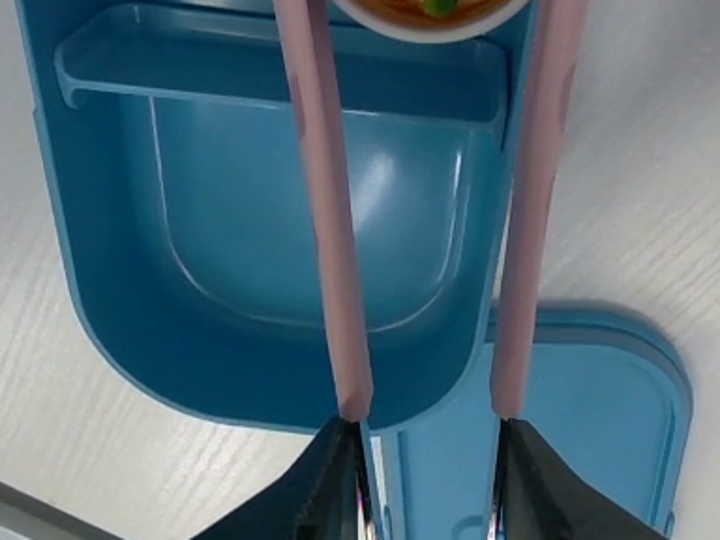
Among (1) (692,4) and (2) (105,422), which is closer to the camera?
(1) (692,4)

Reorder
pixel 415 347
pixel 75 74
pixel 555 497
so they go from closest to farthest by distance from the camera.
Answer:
1. pixel 555 497
2. pixel 75 74
3. pixel 415 347

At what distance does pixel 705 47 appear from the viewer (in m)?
0.176

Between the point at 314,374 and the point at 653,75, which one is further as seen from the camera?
the point at 314,374

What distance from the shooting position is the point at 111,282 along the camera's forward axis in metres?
0.199

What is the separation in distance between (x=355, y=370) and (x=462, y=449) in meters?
0.124

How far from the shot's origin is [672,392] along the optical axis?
21.3 centimetres

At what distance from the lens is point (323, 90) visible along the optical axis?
0.364 feet

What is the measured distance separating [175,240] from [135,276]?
0.056ft

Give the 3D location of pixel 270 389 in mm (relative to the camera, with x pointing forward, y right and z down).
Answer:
(207, -25, 33)

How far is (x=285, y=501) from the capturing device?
0.319 feet

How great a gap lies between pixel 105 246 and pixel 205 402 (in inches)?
1.87

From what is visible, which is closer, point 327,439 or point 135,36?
point 327,439

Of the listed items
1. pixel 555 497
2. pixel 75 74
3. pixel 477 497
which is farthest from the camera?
pixel 477 497

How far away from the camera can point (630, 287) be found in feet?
0.691

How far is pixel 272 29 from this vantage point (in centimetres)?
18.0

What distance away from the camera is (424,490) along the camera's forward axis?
25.3 centimetres

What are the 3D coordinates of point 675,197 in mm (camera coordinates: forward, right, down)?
(195, 86, -20)

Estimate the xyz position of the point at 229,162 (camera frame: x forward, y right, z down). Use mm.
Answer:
(207, -35, -29)

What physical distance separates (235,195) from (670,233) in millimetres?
123

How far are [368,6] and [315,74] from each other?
0.012 metres

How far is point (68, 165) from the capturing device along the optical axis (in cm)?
17.3

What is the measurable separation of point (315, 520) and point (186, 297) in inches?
5.54
